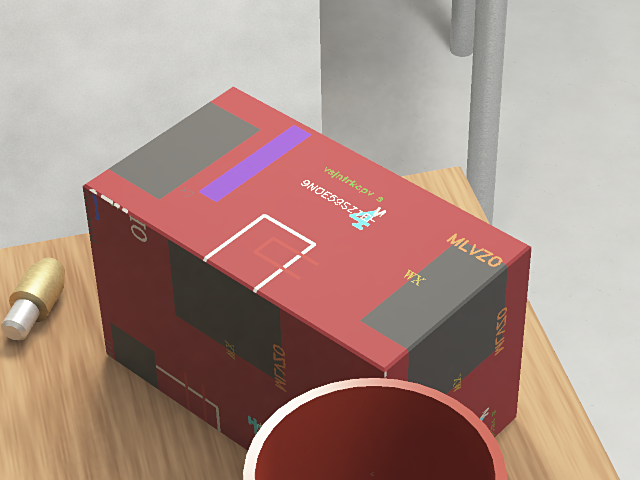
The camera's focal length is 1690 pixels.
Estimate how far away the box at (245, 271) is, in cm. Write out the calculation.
Physical span ≈ 16.4 cm
Opposite edges: (85, 185), (515, 416)
Apparent span = sqrt((515 - 85)^2 + (416 - 185)^2) = 488 px
Distance = focal length * physical span / apparent span = 1690 * 16.4 / 488 = 56.8 cm
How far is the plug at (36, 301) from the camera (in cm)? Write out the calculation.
Physical span ≈ 1.5 cm
Opposite edges: (15, 288), (50, 309)
Apparent span = sqrt((50 - 15)^2 + (309 - 288)^2) = 41 px
Distance = focal length * physical span / apparent span = 1690 * 1.5 / 41 = 61.8 cm
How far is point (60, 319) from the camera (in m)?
0.619
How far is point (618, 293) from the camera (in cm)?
167.2
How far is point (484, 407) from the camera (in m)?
0.553
